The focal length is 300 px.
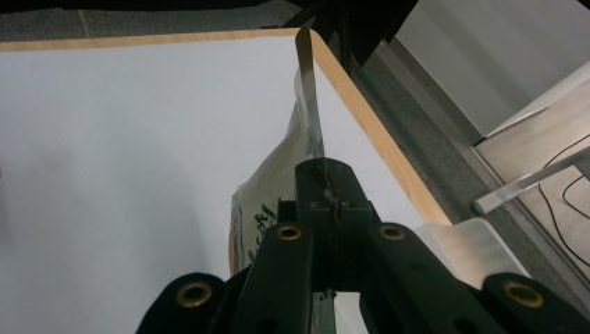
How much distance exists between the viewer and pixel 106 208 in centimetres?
27.8

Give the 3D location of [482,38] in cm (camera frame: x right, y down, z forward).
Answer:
(90.4, -61.8, 144.5)

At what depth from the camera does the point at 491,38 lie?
4.641ft

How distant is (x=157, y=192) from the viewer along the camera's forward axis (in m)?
0.300

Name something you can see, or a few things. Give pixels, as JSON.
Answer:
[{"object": "pouch", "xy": [269, 202]}]

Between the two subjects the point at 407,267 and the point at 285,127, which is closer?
the point at 407,267

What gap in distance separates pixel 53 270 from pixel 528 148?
7.360 ft

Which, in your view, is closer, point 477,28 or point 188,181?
point 188,181

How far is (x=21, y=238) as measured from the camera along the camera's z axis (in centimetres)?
24.7

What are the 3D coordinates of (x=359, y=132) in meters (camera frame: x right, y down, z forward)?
(0.093, -0.048, 0.433)

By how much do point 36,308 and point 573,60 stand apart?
1748 mm

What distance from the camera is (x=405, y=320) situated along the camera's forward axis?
0.052 metres

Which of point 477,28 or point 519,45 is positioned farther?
point 477,28

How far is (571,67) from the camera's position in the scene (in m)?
1.239

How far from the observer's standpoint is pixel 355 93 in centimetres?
50.5

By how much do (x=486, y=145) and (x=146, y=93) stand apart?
1.826 metres

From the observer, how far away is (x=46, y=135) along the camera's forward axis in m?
0.294

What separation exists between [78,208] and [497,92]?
1746mm
